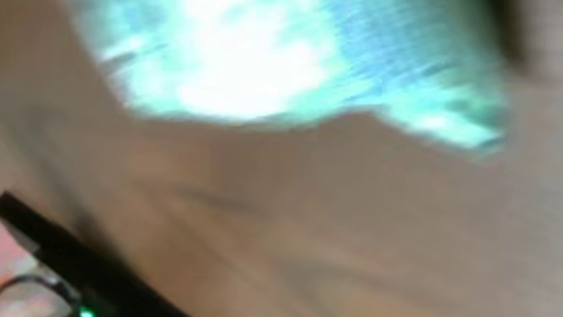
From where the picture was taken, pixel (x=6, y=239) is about 43 inches away.
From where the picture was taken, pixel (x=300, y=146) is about 7 inches away.
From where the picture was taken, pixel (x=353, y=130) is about 6 inches away.
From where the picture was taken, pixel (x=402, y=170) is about 6 inches away.
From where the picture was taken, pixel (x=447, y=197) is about 6 inches away.
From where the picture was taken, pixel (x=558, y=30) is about 4 inches away.
